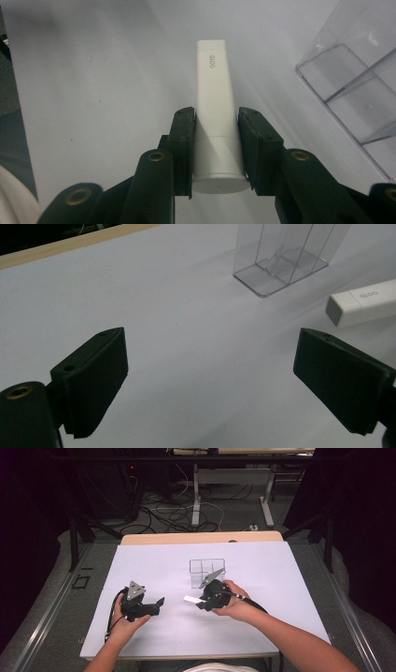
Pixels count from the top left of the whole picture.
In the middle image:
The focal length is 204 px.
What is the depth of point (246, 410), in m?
0.161
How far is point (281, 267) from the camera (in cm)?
21.8
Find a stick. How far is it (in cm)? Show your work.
Location: (364, 301)
Edges: (358, 288), (366, 321)
Span in pixels = √((366 - 358)² + (321 - 288)²) = 34 px
Actual span ≈ 2.5 cm
Depth = focal length × actual span / span in pixels = 204 × 2.5 / 34 = 15.0 cm
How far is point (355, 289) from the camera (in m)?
0.145
